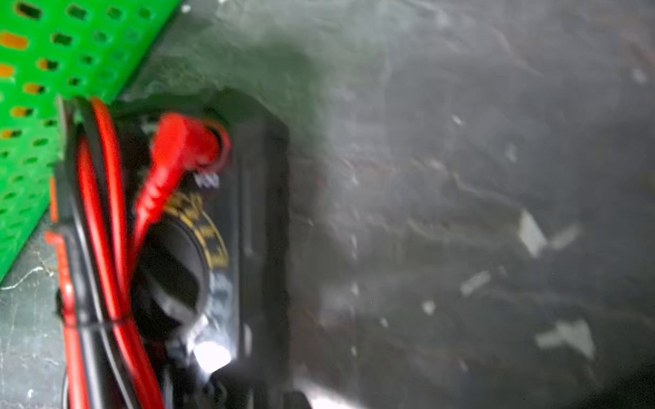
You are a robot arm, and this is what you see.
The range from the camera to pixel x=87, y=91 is 10.4cm.
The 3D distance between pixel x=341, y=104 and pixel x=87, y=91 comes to 8.2cm.
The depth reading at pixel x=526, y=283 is 10.1cm.
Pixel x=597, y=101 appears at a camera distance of 9.7cm.
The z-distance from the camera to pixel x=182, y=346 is 8.9cm.
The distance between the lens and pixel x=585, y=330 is 9.9cm.
